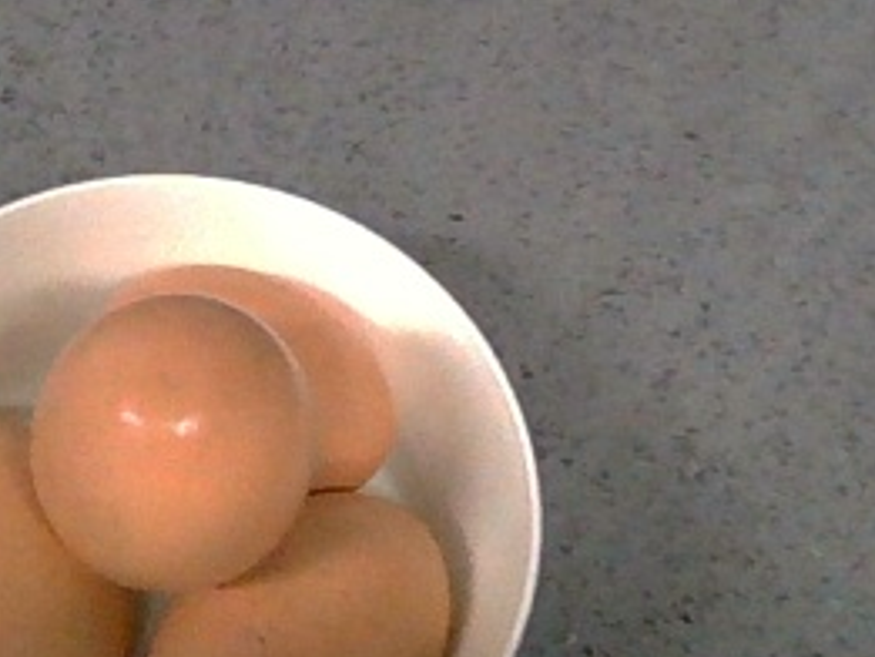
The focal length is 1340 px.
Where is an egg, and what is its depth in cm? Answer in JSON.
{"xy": [176, 434], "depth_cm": 18.0}
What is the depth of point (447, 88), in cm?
33.9
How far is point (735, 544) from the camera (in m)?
0.27
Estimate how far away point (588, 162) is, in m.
0.33
